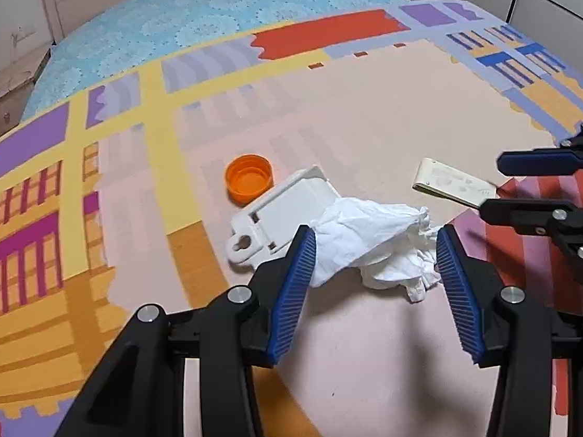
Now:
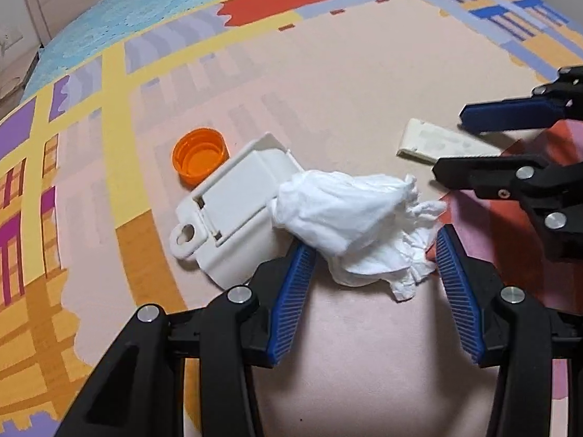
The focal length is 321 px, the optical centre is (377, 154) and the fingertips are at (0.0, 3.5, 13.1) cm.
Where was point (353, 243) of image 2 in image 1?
[374, 251]
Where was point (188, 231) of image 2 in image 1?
[244, 240]
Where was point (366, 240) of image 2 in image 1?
[386, 252]
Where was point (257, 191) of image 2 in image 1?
[305, 212]
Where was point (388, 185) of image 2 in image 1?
[407, 213]
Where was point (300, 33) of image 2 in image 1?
[329, 72]
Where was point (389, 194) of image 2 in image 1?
[406, 218]
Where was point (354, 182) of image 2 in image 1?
[380, 207]
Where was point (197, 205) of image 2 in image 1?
[252, 220]
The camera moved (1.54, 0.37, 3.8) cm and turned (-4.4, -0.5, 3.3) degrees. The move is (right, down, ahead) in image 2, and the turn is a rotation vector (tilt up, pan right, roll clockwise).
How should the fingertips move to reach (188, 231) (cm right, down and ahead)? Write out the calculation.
Match in image 1: (244, 240)
Lens distortion: too large to triangulate
Depth by eye ≈ 11.6 cm
Right of the camera ≈ -8.0 cm
Down from the camera ≈ 3.2 cm
Offset = (right, down, depth) - fingertips = (-8.0, 3.2, 11.6) - (0.0, 3.5, 13.1) = (-8.0, -0.3, -1.5) cm
Would the fingertips close on that exact spot? no
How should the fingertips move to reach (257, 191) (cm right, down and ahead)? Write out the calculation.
Match in image 1: (305, 212)
Lens distortion: too large to triangulate
Depth by eye ≈ 11.7 cm
Right of the camera ≈ -4.6 cm
Down from the camera ≈ 1.4 cm
Offset = (right, down, depth) - fingertips = (-4.6, 1.4, 11.7) - (0.0, 3.5, 13.1) = (-4.6, -2.1, -1.4) cm
Would the fingertips close on that exact spot? no
